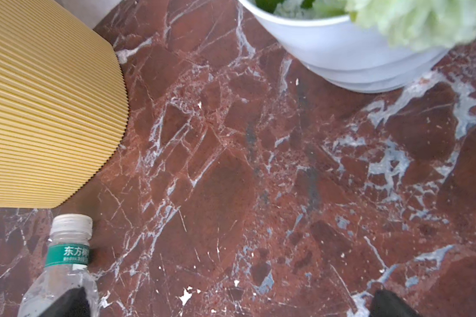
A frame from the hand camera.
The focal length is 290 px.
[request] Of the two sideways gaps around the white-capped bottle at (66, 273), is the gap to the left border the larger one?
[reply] No
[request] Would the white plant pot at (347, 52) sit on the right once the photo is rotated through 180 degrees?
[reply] No
